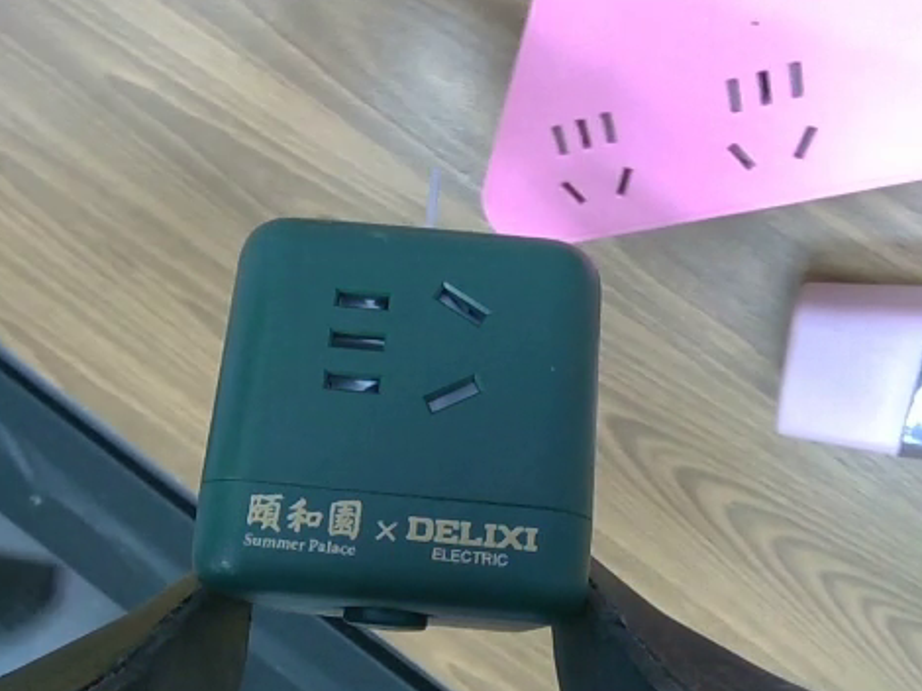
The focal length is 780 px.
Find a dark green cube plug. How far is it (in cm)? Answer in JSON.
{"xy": [401, 462], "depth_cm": 11.0}
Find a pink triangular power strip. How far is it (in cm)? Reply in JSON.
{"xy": [667, 105], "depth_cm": 17.7}
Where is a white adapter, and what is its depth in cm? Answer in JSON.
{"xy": [885, 360], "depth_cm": 19.3}
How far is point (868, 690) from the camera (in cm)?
28.2
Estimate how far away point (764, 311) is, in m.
0.227
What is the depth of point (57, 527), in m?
0.482
